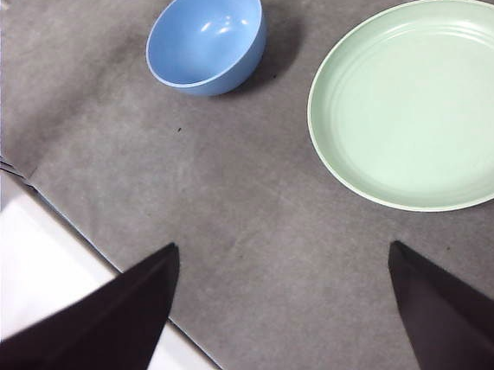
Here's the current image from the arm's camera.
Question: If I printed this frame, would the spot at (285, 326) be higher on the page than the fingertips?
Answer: No

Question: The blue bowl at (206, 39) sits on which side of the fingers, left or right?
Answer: Left

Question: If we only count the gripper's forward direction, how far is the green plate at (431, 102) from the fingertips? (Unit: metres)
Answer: 0.234 metres

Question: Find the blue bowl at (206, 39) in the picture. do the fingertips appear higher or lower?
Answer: Lower

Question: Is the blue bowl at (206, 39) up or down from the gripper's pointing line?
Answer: Up

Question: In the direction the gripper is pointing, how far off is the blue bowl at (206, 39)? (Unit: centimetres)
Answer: 37.6 centimetres

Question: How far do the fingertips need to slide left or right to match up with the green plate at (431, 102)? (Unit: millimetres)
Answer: Right 129 millimetres

